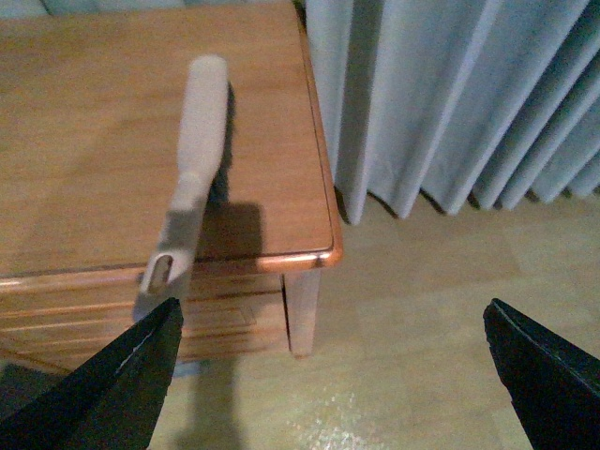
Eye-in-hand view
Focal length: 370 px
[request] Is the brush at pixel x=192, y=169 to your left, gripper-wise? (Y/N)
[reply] Y
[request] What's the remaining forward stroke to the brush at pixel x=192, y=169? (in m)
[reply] 0.193 m
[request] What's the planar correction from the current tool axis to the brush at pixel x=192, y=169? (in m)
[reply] 0.090 m to the left; 0.033 m down
